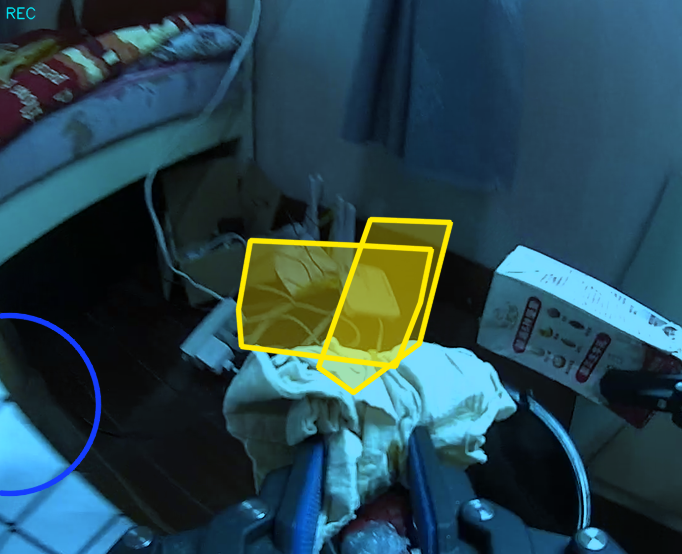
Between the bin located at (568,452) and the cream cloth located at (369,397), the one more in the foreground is the cream cloth.
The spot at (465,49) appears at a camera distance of 44 cm.
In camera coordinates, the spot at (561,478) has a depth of 26 cm.
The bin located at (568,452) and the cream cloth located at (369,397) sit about 27 cm from each other.
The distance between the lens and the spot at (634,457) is 36 cm.
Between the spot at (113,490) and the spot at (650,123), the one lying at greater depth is the spot at (650,123).
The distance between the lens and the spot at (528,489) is 31 cm.
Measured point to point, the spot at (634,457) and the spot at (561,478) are 24 cm apart.
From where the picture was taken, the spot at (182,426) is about 54 cm away.
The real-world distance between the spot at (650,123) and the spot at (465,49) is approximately 35 cm.
